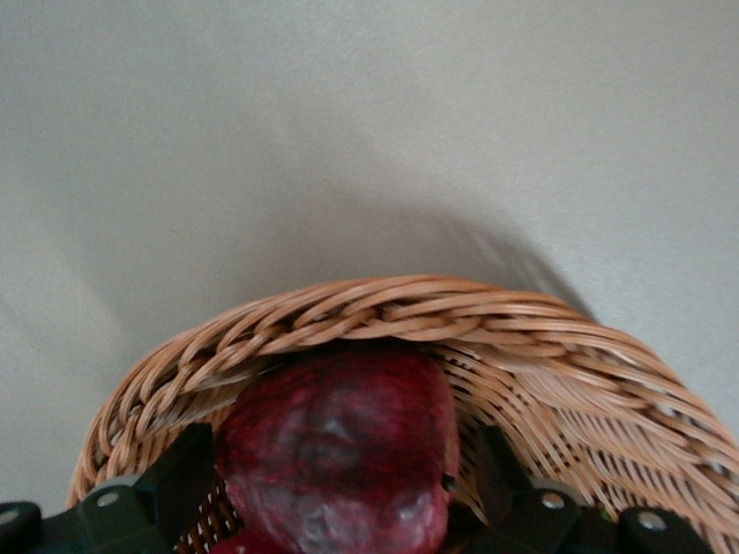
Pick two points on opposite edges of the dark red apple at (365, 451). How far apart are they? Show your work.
Actual size ≈ 7.6 cm
Endpoints: (216, 451), (457, 451)
Size in the image = 457 − 216 = 241 px
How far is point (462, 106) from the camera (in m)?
0.168
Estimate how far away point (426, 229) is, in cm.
18.1
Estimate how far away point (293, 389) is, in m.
0.136
